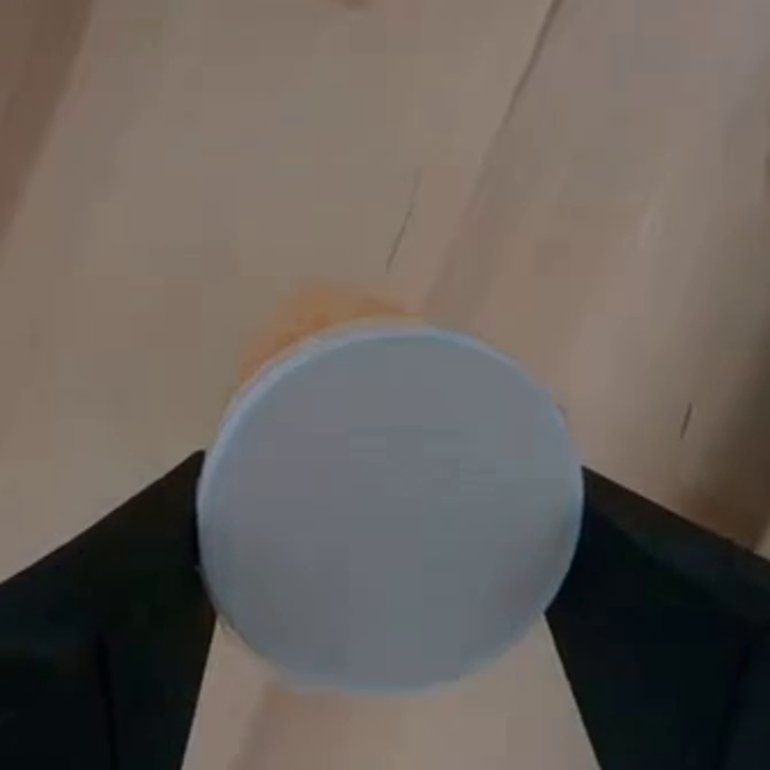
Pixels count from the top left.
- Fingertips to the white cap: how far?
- 1.0 inches
